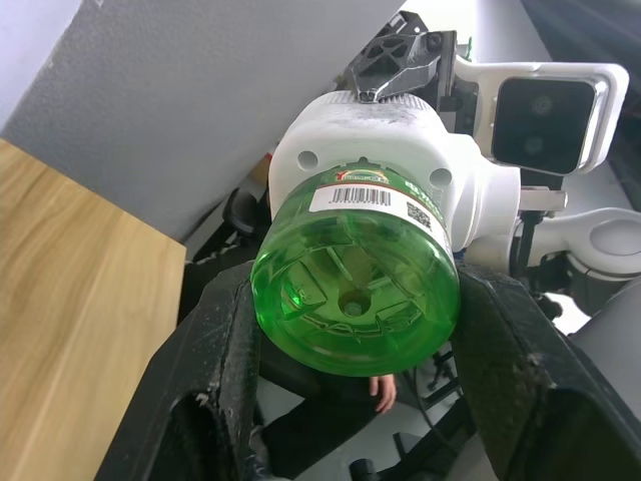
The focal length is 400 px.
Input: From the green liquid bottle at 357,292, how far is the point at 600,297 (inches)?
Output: 11.2 in
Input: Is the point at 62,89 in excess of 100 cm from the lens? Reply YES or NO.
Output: NO
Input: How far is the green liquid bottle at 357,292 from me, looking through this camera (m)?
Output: 0.083 m
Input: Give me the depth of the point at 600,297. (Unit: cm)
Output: 28.4 cm
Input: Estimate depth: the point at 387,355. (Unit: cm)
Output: 8.8 cm
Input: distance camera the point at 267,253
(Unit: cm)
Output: 8.1 cm
